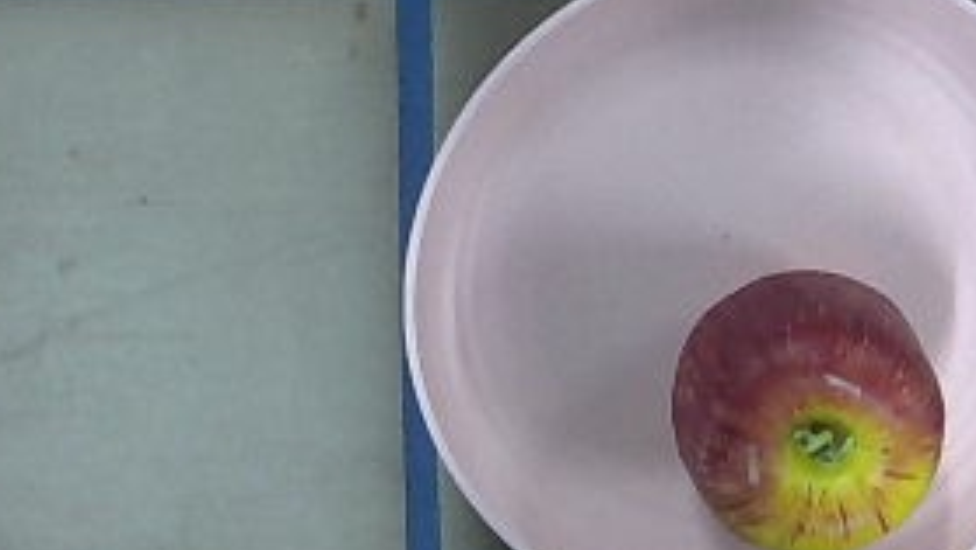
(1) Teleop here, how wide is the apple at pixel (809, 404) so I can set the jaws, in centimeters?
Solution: Around 6.8 centimeters, I'd say.
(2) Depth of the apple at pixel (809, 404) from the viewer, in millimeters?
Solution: 412 millimeters, roughly.
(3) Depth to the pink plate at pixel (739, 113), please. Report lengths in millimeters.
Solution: The depth is 464 millimeters.
